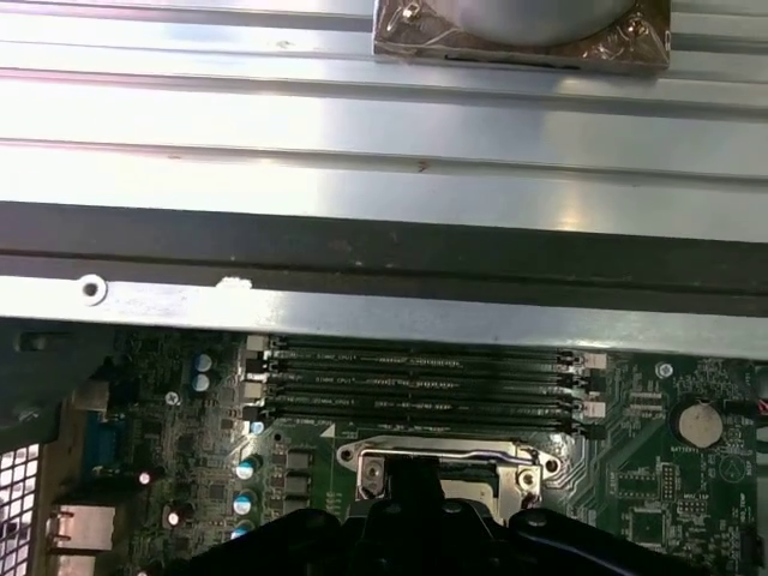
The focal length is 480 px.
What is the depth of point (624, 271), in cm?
7.5
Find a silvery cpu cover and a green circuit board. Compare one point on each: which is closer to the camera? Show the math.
Silvery cpu cover: pixel (591, 35), depth: about 25.0 cm
Green circuit board: pixel (639, 479), depth: about 21.7 cm
Depths: 21.7 < 25.0
Closer: green circuit board
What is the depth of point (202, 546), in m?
0.21
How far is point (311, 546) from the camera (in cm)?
10.3
